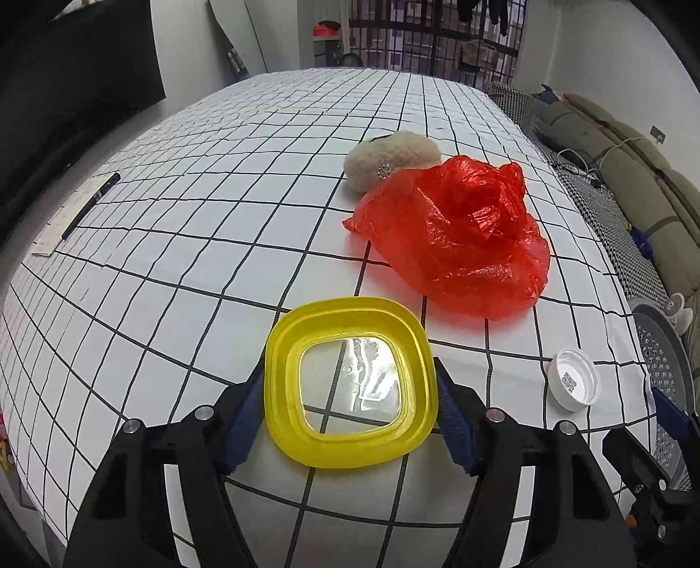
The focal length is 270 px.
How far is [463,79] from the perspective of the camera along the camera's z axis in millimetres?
2535

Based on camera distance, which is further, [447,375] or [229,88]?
[229,88]

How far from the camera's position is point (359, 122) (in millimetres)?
320

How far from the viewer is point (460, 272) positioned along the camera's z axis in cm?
11.8

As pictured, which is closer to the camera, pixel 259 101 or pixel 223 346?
pixel 223 346

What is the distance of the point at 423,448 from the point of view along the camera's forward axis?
10.4cm

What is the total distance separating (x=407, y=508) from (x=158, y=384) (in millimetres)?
143

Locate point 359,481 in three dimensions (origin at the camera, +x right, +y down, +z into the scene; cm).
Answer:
(0.4, 8.3, 9.6)

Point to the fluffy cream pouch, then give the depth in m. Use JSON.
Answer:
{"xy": [390, 161], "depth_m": 0.164}

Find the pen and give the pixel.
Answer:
(90, 206)

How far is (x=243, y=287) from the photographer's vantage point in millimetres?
155

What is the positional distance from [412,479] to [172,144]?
518mm

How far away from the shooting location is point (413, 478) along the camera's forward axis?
9.6cm

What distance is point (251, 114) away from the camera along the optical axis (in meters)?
0.367

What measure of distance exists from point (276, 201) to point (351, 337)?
0.136m

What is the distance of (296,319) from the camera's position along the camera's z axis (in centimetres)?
12.1

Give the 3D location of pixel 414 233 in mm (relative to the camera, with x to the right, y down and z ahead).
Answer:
(30, -28, 122)

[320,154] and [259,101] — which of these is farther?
[259,101]

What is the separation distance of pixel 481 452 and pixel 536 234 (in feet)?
0.445

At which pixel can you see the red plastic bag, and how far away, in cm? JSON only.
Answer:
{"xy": [460, 236], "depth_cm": 11.3}
